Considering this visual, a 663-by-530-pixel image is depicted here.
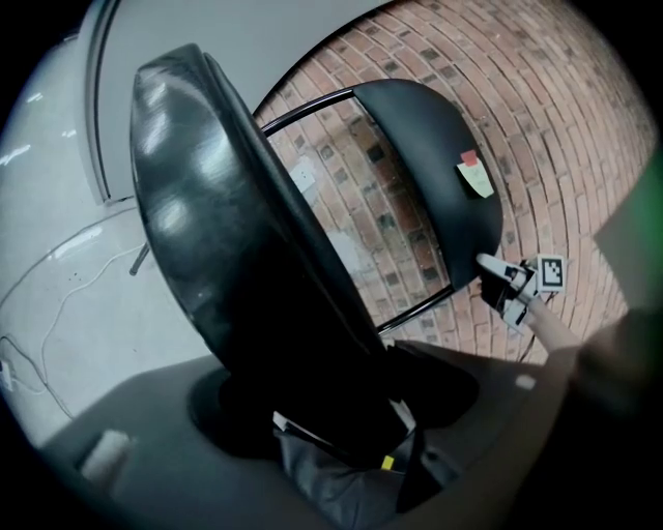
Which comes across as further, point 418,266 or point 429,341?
point 429,341

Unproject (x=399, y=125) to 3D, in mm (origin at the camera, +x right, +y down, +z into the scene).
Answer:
(116, -250, 212)

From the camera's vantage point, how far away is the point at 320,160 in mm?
424

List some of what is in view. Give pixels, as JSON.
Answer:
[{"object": "seat", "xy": [206, 228]}]

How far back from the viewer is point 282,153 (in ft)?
1.533

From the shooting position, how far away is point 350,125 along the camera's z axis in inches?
13.57

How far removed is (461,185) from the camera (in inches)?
8.84

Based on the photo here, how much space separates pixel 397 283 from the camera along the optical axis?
468 millimetres

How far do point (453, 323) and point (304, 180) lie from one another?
0.682 m

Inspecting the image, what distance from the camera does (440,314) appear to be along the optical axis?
1.431ft

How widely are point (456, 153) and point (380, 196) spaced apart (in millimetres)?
211

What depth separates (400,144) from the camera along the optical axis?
0.730 ft

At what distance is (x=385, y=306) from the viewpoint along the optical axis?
1.706ft

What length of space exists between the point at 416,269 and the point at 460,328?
270mm

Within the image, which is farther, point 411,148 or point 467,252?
point 467,252

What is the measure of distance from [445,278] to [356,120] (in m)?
0.509

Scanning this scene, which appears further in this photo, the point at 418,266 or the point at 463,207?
the point at 418,266

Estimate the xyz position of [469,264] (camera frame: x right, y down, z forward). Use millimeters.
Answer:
(268, -1, 253)
